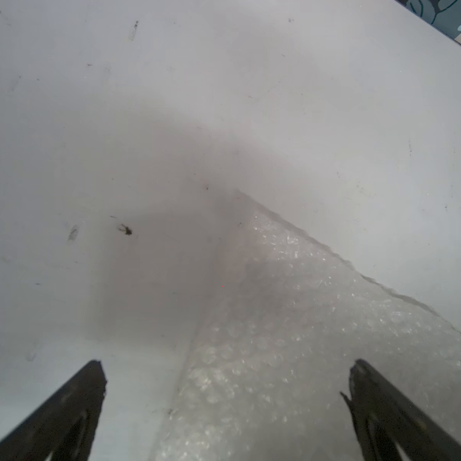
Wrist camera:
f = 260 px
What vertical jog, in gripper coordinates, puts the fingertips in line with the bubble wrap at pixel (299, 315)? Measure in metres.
Shift 0.03 m down.
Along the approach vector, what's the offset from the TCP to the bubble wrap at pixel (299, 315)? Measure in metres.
Close to 0.05 m.
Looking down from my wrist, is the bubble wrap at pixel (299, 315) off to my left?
No.
